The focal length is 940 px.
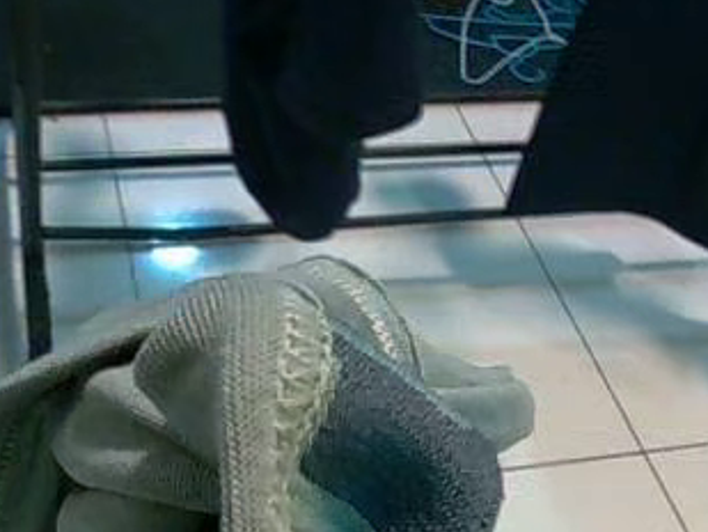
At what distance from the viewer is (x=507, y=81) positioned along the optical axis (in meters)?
1.432

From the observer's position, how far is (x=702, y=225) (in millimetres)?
1064

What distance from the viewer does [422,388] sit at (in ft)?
0.295

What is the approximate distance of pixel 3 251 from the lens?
1025mm

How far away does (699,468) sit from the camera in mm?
1046

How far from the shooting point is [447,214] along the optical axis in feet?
3.830

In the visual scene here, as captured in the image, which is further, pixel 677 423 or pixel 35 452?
pixel 677 423

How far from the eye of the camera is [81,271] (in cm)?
103.3

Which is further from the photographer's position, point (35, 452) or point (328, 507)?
point (35, 452)

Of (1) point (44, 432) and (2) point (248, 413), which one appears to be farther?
(1) point (44, 432)

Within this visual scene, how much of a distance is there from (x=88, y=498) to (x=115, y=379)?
1.8 centimetres

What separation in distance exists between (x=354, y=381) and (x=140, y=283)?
98.4 cm

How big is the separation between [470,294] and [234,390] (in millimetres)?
1071

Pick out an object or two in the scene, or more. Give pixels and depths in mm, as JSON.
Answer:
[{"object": "bunched grey-green garment", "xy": [241, 468], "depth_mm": 75}]

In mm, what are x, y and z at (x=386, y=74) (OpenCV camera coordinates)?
(21, -134, 675)

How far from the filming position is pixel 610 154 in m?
1.021

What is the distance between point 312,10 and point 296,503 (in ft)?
1.970

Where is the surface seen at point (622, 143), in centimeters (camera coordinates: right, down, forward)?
(27.4, -12.5, 100.7)
